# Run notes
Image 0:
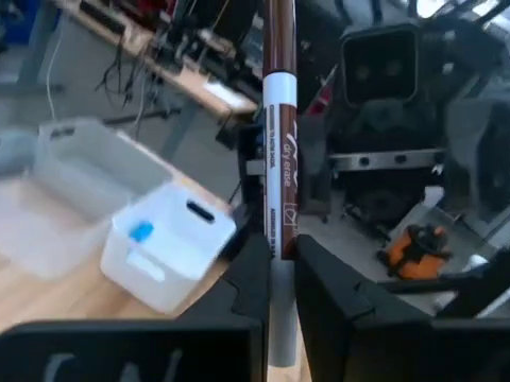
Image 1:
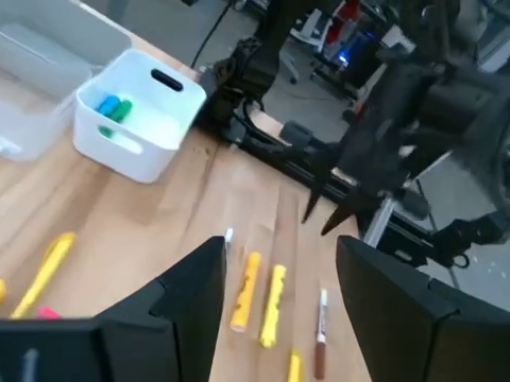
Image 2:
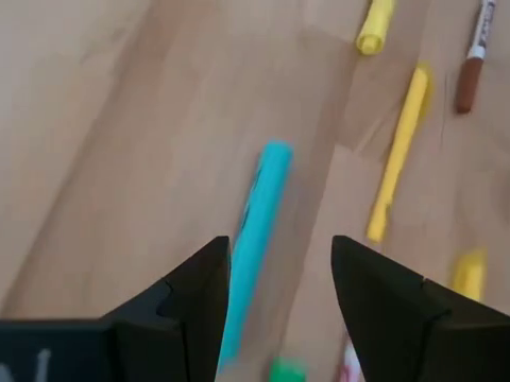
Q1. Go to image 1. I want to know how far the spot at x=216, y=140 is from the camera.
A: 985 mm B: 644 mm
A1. B

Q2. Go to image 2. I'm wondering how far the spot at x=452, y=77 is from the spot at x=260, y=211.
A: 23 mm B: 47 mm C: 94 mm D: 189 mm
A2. D

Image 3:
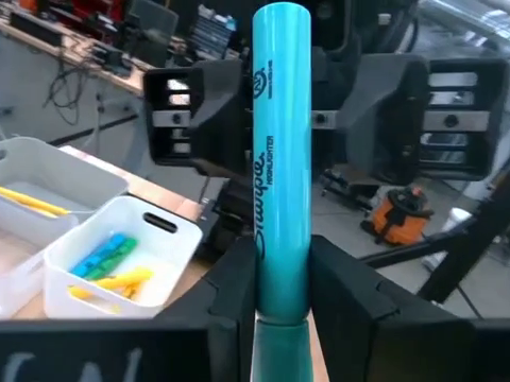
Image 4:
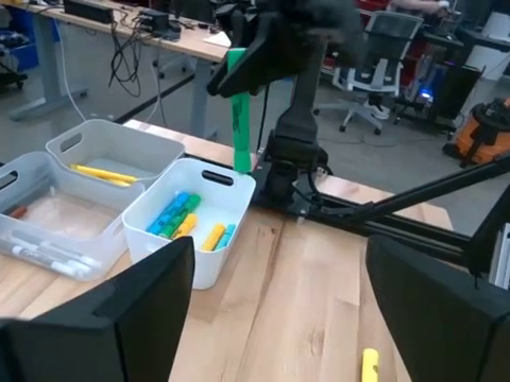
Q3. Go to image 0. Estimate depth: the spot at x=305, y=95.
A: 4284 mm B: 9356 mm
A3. A

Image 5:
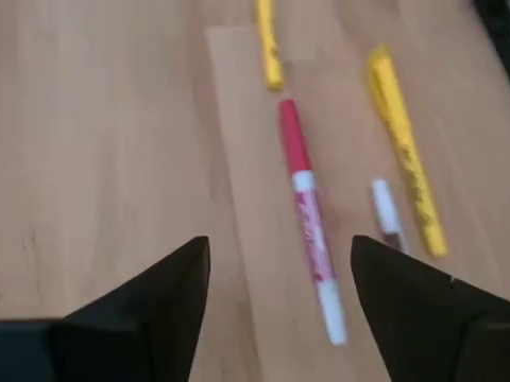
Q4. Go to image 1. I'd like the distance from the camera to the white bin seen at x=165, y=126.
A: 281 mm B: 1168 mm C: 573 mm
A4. C

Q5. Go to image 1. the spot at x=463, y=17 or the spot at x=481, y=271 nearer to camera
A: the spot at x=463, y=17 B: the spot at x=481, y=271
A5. A

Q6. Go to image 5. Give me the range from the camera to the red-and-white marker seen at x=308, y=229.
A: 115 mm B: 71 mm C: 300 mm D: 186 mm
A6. D

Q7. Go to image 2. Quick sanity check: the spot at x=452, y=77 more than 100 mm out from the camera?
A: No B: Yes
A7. B

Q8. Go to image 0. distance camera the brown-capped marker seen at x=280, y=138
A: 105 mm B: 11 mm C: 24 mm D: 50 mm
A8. A

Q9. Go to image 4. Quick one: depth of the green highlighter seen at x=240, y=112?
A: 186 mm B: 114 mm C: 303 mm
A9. C

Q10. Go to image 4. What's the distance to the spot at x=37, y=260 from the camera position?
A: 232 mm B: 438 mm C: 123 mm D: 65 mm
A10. B

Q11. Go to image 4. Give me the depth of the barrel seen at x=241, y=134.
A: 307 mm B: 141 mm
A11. A

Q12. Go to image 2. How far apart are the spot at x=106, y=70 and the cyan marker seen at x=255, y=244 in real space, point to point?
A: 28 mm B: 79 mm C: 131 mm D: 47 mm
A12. C

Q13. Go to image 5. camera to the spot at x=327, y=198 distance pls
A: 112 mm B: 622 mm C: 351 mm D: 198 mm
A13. D

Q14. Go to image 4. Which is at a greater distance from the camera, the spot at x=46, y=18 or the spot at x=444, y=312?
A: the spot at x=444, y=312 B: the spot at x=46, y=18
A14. B

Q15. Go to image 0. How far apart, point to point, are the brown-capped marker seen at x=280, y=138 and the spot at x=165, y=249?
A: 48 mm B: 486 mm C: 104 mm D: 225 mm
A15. B

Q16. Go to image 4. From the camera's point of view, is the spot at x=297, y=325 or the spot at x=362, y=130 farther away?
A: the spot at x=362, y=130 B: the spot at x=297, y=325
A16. A

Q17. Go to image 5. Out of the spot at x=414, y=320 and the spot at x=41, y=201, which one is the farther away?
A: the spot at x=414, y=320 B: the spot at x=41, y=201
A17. B

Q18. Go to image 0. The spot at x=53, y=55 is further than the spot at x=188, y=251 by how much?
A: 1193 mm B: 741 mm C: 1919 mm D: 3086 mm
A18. C

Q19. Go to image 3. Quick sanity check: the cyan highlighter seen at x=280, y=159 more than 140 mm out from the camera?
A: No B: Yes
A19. A

